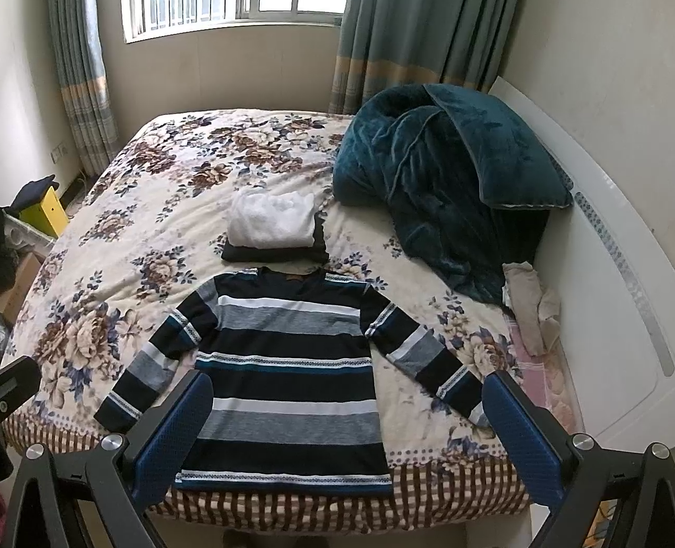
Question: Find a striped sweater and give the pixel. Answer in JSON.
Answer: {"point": [282, 374]}

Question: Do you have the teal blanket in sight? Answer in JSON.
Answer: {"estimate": true}

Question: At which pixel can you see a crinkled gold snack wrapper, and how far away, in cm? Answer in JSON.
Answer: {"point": null, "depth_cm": null}

